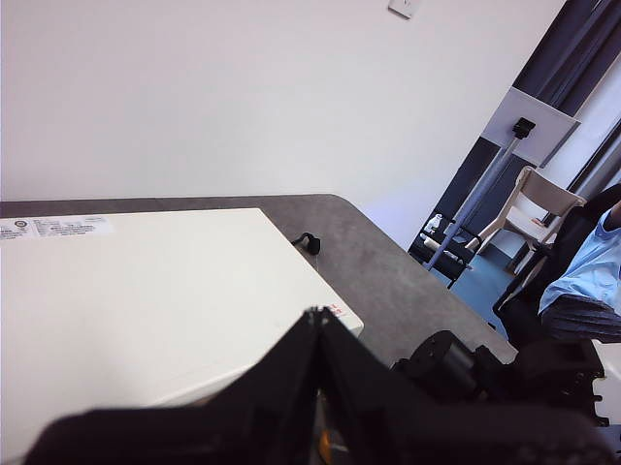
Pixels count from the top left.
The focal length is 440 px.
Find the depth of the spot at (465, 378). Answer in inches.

about 15 inches

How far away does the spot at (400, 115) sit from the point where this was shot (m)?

about 1.16 metres

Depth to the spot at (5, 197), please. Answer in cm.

about 66 centimetres

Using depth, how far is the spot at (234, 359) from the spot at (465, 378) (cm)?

about 19 centimetres

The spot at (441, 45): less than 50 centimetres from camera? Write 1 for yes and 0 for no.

0

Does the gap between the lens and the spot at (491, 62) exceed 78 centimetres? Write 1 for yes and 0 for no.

1

